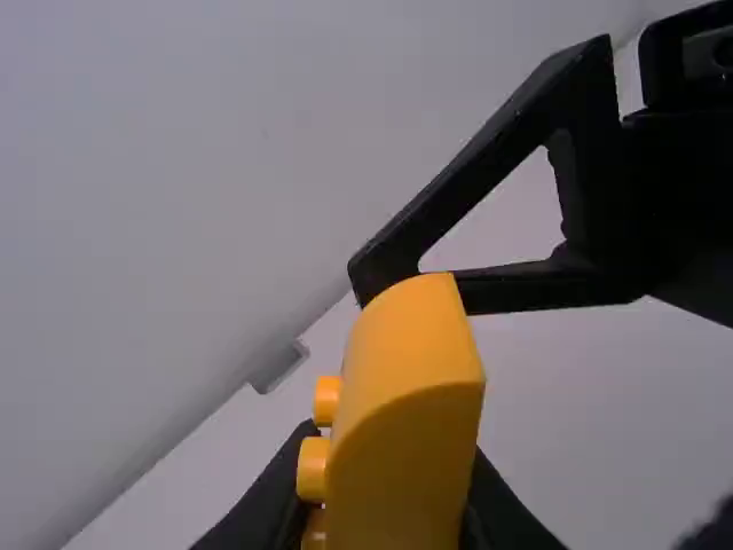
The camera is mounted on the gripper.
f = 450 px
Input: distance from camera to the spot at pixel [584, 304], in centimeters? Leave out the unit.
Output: 11.7
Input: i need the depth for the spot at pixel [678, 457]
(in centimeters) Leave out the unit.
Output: 31.0
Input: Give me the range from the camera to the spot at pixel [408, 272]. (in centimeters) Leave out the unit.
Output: 10.0
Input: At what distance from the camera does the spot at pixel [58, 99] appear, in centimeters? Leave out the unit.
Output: 29.8
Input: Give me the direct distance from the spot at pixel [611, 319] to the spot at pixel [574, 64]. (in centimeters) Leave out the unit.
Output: 35.4
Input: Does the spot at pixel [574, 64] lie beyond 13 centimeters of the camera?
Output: Nope
